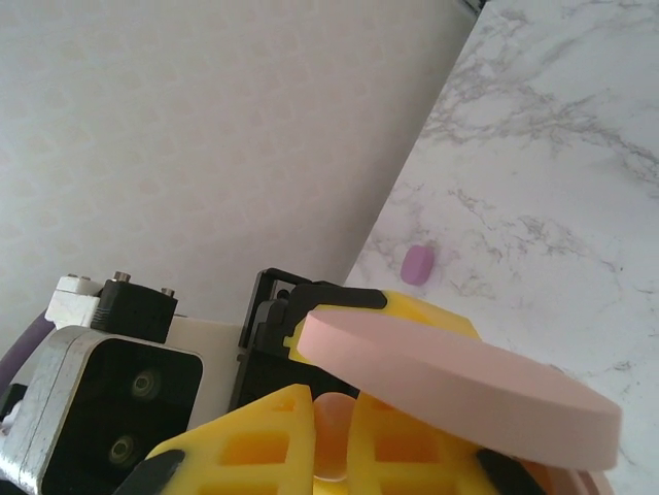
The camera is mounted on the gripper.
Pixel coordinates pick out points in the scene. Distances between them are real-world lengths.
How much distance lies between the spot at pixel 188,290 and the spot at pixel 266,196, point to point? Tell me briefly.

Roughly 21.5cm in a straight line.

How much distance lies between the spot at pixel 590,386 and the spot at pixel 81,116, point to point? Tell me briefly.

Roughly 69.5cm in a straight line.

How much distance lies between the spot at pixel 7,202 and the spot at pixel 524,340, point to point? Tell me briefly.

Roughly 69.4cm in a straight line.

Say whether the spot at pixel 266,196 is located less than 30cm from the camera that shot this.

no

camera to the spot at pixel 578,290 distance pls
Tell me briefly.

Looks like 41.5cm.

